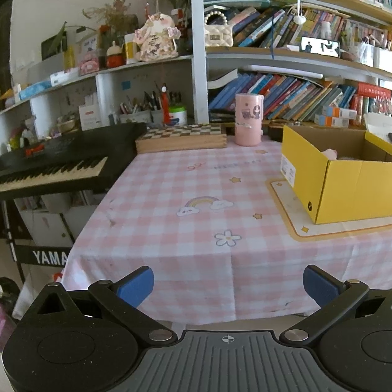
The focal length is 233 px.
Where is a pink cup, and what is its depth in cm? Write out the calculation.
Pixel: (248, 118)
Edges: (234, 119), (262, 120)
Size in pixels = √((262 − 234)² + (120 − 119)²) = 28 px
Actual size ≈ 8.4 cm
Distance from the camera = focal length × actual size ÷ size in pixels = 233 × 8.4 ÷ 28 = 69.9 cm
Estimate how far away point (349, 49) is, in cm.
64.2
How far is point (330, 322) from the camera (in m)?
0.064
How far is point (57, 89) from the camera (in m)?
0.826
